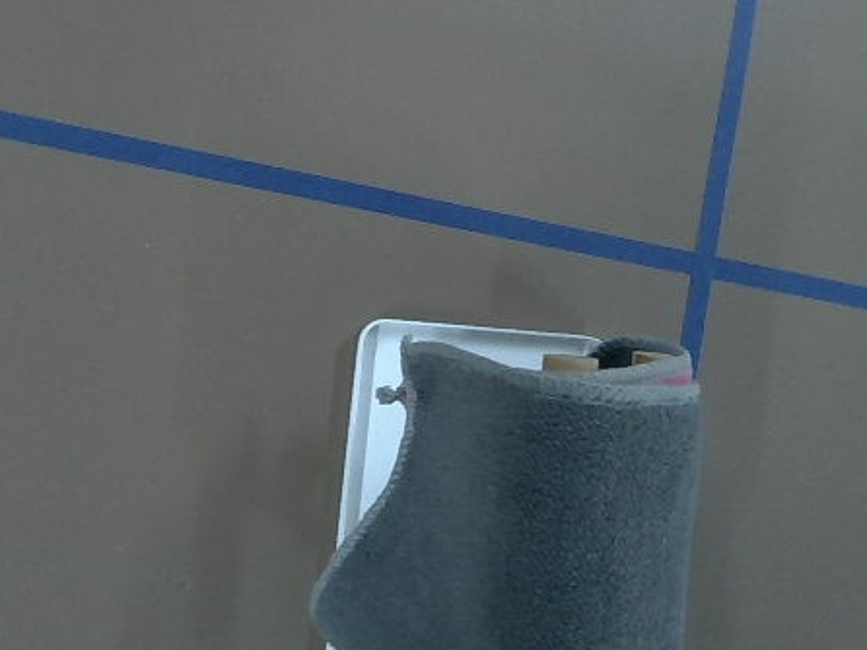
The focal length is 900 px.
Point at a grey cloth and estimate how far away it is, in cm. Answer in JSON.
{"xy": [512, 571], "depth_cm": 24.6}
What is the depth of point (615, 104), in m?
0.39
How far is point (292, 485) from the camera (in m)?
0.35
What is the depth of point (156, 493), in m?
0.34
